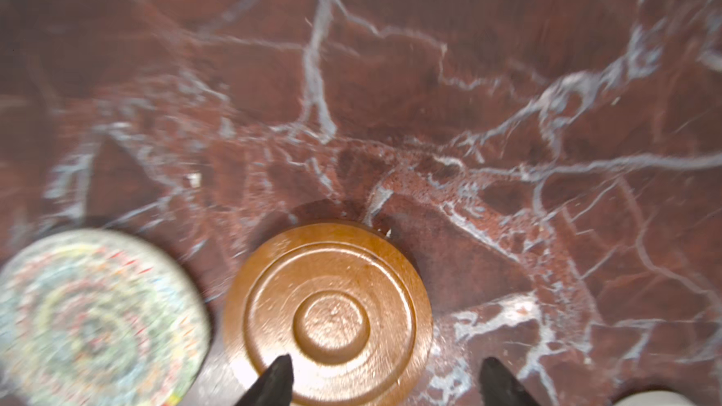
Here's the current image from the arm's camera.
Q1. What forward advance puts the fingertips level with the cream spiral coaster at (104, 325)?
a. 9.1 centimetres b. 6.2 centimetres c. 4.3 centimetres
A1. c

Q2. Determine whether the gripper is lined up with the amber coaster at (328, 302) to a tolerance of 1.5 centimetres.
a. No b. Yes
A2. a

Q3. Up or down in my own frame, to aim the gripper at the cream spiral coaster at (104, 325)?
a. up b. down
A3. b

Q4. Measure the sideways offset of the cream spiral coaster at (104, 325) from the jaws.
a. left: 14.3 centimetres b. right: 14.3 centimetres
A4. a

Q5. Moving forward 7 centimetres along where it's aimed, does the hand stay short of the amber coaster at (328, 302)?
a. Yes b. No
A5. b

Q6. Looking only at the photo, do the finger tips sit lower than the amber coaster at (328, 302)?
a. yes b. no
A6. a

